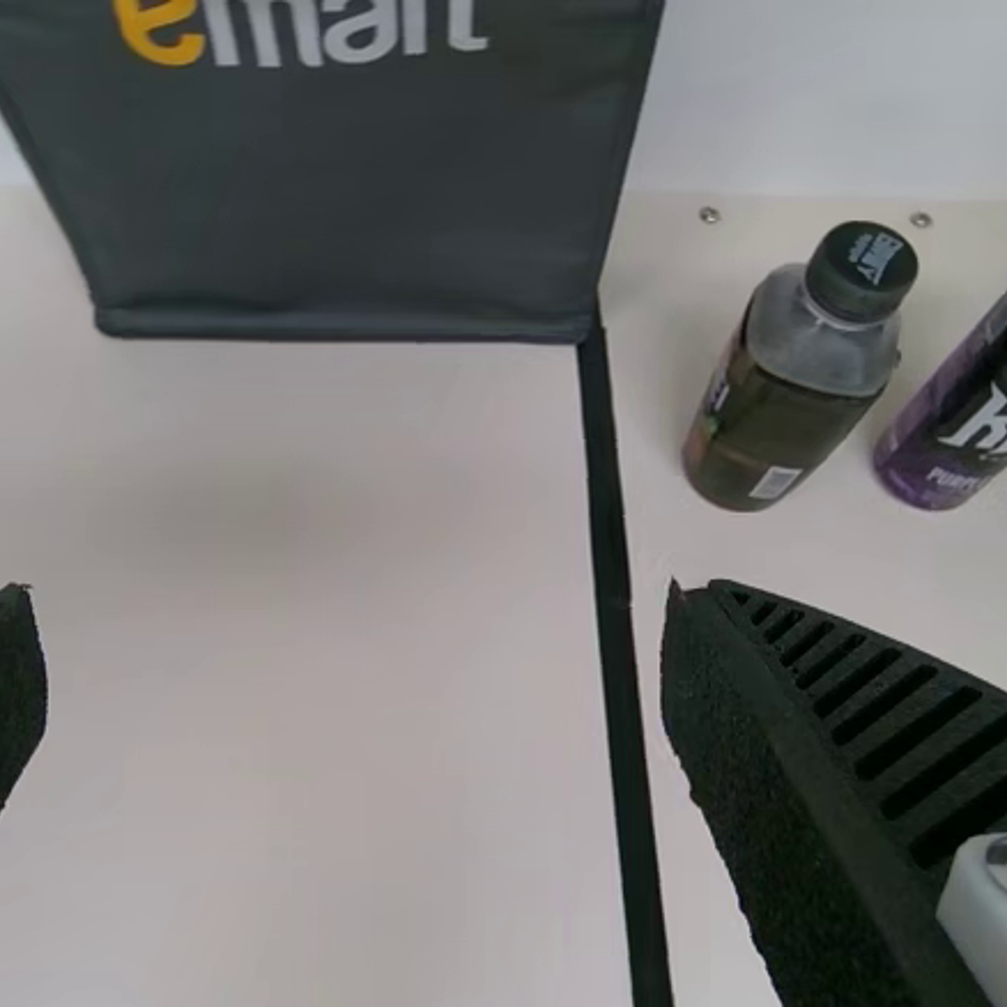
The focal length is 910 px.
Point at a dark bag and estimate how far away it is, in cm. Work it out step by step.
Position in the image: (398, 171)
Opposite edges: (35, 171), (624, 171)
Size in the image = 624 − 35 = 589 px
True size ≈ 28.6 cm
Distance = focal length × true size ÷ size in the image = 910 × 28.6 ÷ 589 = 44.2 cm
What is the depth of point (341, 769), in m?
0.43
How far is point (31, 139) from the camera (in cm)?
41.9
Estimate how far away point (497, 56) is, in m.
0.38
